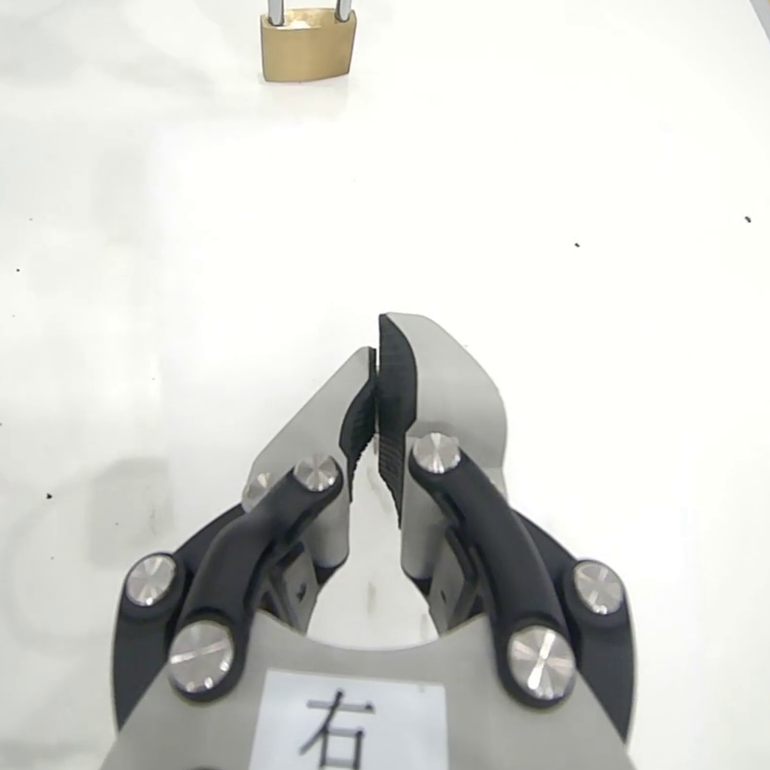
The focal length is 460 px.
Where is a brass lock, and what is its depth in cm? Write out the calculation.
Pixel: (304, 44)
Opposite edges: (267, 13), (355, 13)
Size in the image = 355 - 267 = 88 px
Physical size: about 4.1 cm
Distance = focal length * physical size / size in the image = 460 * 4.1 / 88 = 21.4 cm
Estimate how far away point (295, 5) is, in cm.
24.7
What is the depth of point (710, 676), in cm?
19.5
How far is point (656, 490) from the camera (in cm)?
21.3
